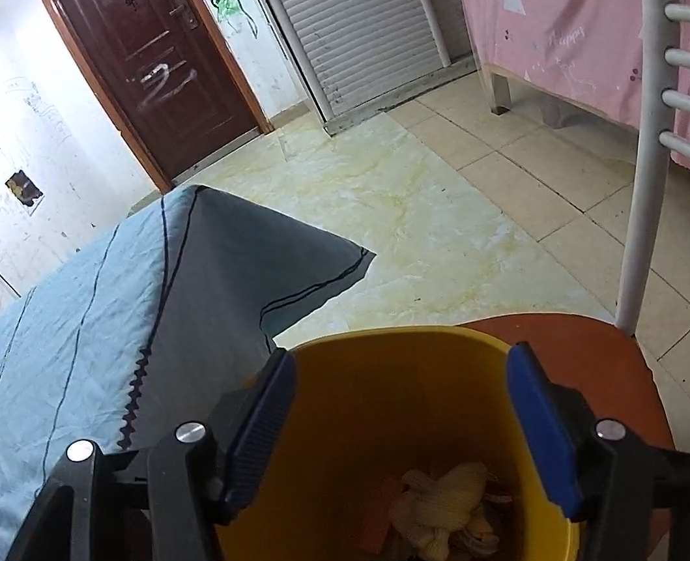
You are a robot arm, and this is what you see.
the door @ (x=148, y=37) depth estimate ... 195 centimetres.
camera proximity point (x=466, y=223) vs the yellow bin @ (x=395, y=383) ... The yellow bin @ (x=395, y=383).
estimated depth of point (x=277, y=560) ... 26 centimetres.
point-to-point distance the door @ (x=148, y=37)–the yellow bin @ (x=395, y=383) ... 263 centimetres.
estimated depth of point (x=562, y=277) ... 95 centimetres.
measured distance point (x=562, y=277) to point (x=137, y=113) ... 259 centimetres.
